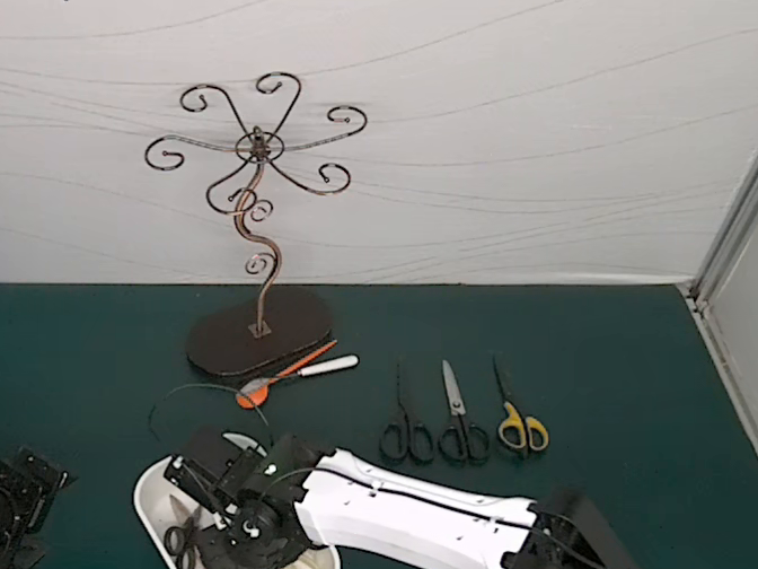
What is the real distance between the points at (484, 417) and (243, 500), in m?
0.517
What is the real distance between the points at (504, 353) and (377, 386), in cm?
19.5
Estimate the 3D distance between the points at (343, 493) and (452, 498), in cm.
8.4
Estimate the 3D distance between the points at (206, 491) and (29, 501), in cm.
21.0
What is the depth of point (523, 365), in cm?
115.8
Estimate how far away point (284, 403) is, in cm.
111.4
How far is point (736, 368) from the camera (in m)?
1.215
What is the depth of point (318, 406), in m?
1.116
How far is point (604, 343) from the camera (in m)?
1.184
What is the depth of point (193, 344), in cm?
115.5
